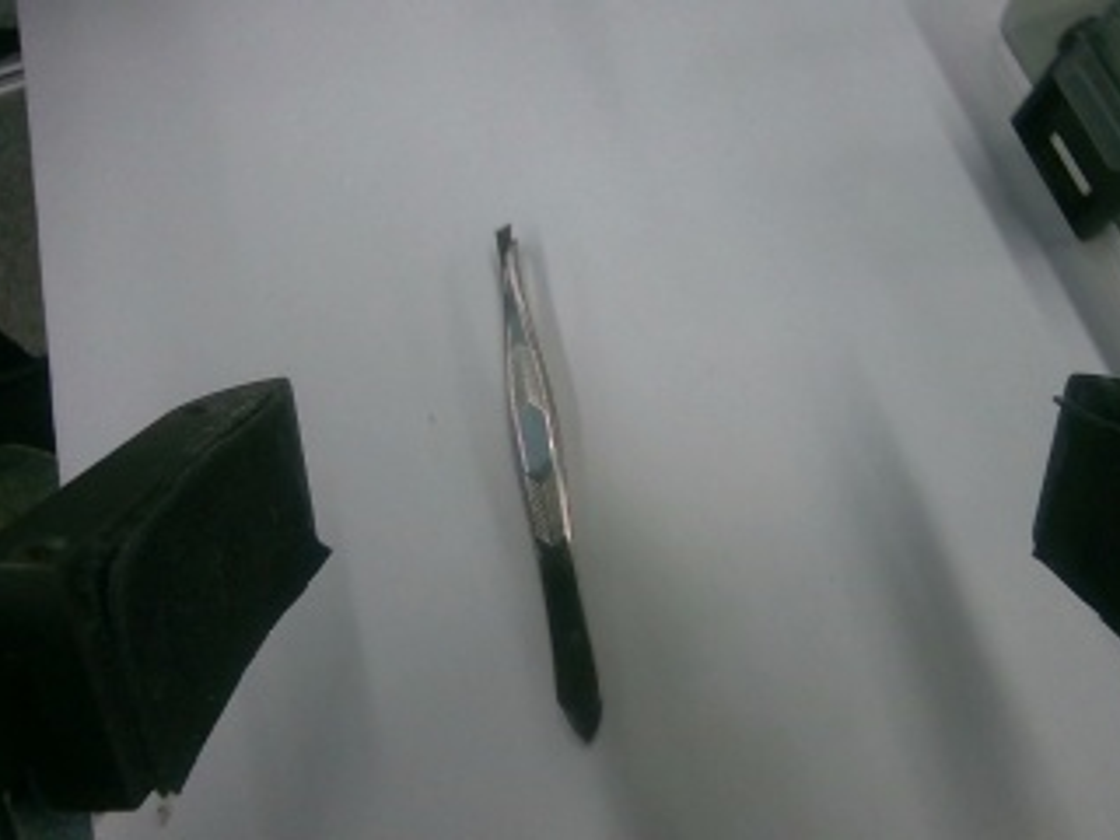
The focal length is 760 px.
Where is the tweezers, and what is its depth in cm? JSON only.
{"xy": [530, 393], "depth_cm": 13.5}
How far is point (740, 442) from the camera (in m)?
0.130
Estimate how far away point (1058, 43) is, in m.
0.122
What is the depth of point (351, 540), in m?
0.130
